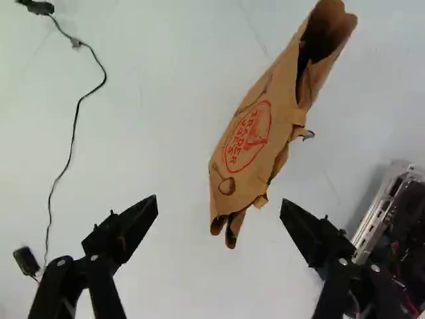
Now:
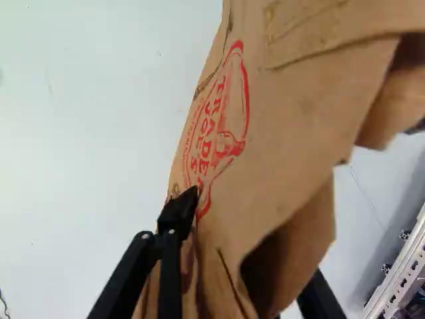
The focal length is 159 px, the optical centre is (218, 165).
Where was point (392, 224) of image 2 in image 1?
[352, 215]
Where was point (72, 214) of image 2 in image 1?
[133, 178]
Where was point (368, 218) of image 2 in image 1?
[335, 208]
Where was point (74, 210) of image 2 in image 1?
[135, 175]
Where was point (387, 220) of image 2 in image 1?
[348, 211]
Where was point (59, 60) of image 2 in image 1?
[152, 79]
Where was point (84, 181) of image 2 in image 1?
[149, 156]
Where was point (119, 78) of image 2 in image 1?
[188, 96]
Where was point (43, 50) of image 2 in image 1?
[142, 70]
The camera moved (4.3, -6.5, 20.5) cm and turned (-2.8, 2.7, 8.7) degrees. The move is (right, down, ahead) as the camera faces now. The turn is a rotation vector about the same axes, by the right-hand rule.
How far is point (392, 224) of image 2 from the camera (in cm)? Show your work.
In image 1: (352, 215)
Lens distortion: too large to triangulate
Depth by eye ≈ 36.0 cm
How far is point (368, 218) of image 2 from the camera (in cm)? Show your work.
In image 1: (335, 208)
Lens distortion: too large to triangulate
Depth by eye ≈ 36.1 cm
